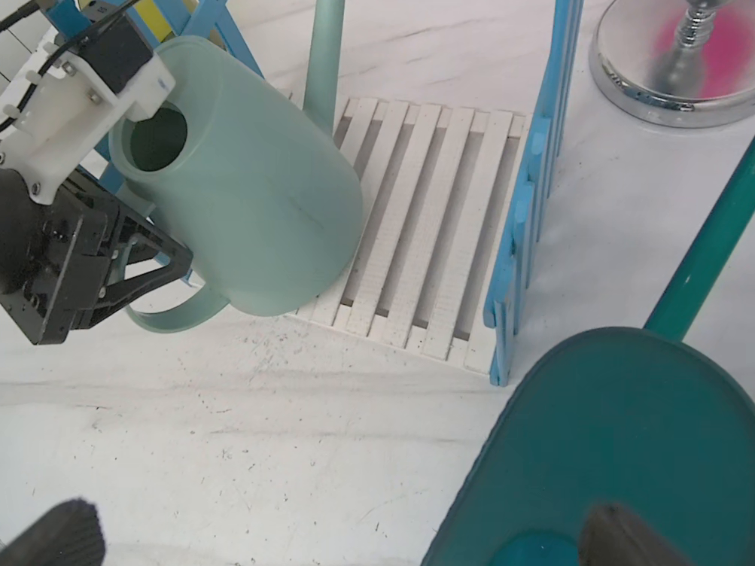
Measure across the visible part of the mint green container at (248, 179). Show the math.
Physical size: about 16.8 cm
Edge pixels: (220, 49), (253, 314)
Apparent size = sqrt((253 - 220)^2 + (314 - 49)^2) = 267 px
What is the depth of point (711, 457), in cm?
17.0
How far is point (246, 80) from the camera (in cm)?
29.0
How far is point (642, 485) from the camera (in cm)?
17.4
